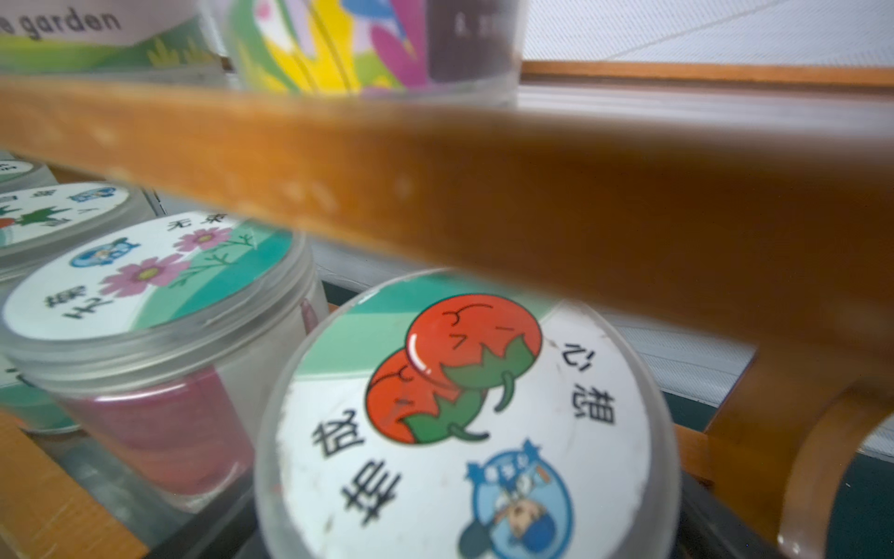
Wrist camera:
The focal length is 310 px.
Question: distance gripper fingertips→the pink-flower lid at pixel column 172, row 264?
A: 0.072 m
B: 0.047 m
C: 0.110 m
Answer: C

Question: How far ahead along the tool axis is the pink-flower jar at pixel column 163, row 342 from the TCP (metres)?
Answer: 0.007 m.

Question: Before grasping the pink-flower jar at pixel column 163, row 342, what lateral and vertical alignment move is needed?
A: left 0.083 m, up 0.032 m
B: right 0.083 m, down 0.032 m
C: left 0.083 m, down 0.032 m
D: right 0.083 m, up 0.032 m
Answer: A

